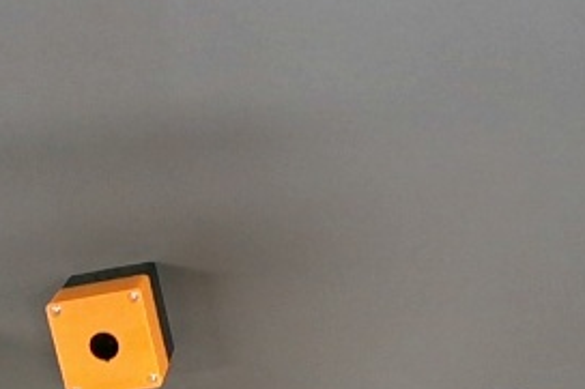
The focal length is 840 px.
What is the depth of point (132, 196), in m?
0.66
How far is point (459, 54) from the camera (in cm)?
63.3
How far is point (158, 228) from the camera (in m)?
0.66
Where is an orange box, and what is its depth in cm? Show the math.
Position in the image: (108, 323)
Endpoints: (54, 344), (166, 322)
Apparent size = √((166 − 54)² + (344 − 322)²) = 114 px
Real size ≈ 8.2 cm
Depth = focal length × real size ÷ apparent size = 840 × 8.2 ÷ 114 = 60.4 cm
